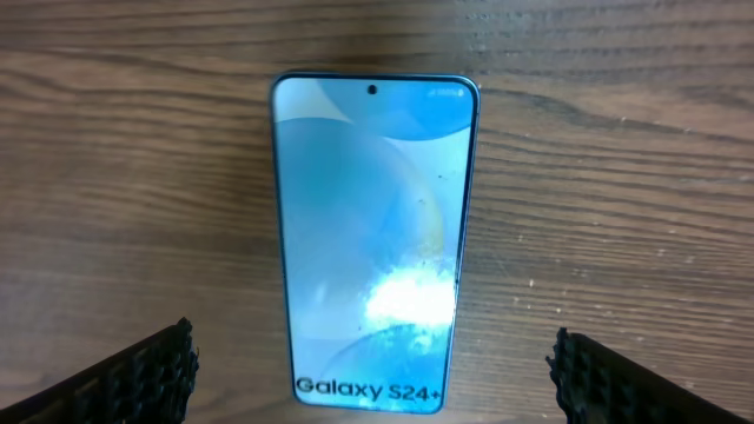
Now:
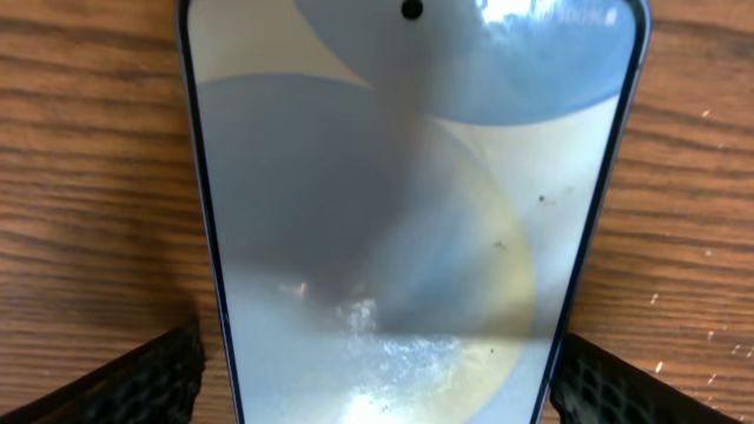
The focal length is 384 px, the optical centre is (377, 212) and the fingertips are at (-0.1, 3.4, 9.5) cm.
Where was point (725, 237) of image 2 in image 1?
[552, 201]
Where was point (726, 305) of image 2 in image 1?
[562, 243]
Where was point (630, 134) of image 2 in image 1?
[490, 145]
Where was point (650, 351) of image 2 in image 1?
[524, 272]
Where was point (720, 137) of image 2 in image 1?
[538, 146]
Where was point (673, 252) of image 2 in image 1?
[526, 210]
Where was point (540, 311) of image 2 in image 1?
[448, 238]
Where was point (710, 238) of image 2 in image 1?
[545, 202]
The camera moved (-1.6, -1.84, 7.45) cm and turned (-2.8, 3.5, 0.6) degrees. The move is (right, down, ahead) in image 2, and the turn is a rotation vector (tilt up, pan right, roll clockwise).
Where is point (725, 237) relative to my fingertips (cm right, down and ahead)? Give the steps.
In image 1: (552, 201)
Lens distortion: small
With the camera's turn undone = (552, 201) rotated by (2.8, -3.5, -0.6) degrees = (525, 181)
Parallax in x = 525 - 725 = -200 px
Pixels from centre = 525 - 377 = 148 px
Depth = (focal length * move right - pixels from centre * move ahead) / parallax = (384 * (-1.6) - 148 * 7.45) / (-200) = (-614.4 - 1102.6) / (-200) = -1717 / (-200) = 8.6 cm
Right of the camera = (x - centre x) * depth / focal length = (725 - 377) * 8.6 / 384 = 7.8 cm
Down from the camera = (y - centre y) * depth / focal length = (237 - 212) * 8.6 / 384 = 0.6 cm
Offset = (right, down, depth) - fingertips = (7.8, 0.6, 8.6) - (-0.1, 3.4, 9.5) = (7.9, -2.8, -0.9) cm
Would closing now pinch that exact spot? no
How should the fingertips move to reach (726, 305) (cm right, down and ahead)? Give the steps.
In image 1: (562, 243)
Lens distortion: small
With the camera's turn undone = (562, 243) rotated by (2.8, -3.5, -0.6) degrees = (534, 222)
Parallax in x = 534 - 726 = -192 px
Pixels from centre = 534 - 377 = 157 px
Depth = (focal length * move right - pixels from centre * move ahead) / parallax = (384 * (-1.6) - 157 * 7.45) / (-192) = (-614.4 - 1169.65) / (-192) = -1784.05 / (-192) = 9.3 cm
Right of the camera = (x - centre x) * depth / focal length = (726 - 377) * 9.3 / 384 = 8.5 cm
Down from the camera = (y - centre y) * depth / focal length = (305 - 212) * 9.3 / 384 = 2.3 cm
Offset = (right, down, depth) - fingertips = (8.5, 2.3, 9.3) - (-0.1, 3.4, 9.5) = (8.6, -1.1, -0.2) cm
Would closing now pinch that exact spot? no
